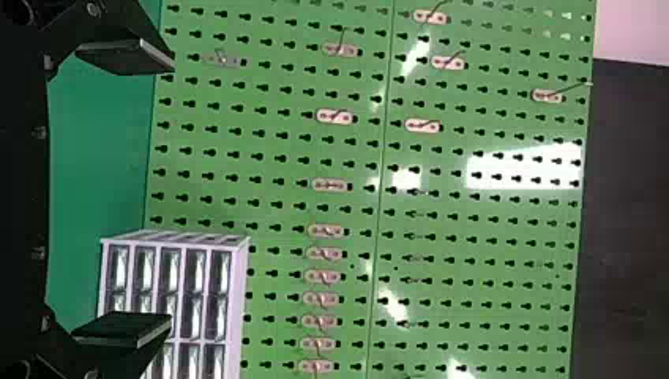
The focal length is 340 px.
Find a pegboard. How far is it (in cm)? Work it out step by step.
Pixel: (452, 201)
Opposite edges: (147, 189), (581, 189)
Apparent size = 581 - 147 = 434 px
Actual size ≈ 98.7 cm
Depth = focal length × actual size / apparent size = 340 × 98.7 / 434 = 77.3 cm
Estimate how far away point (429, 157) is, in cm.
77.1
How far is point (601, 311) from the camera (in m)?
0.891
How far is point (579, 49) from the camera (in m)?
0.810
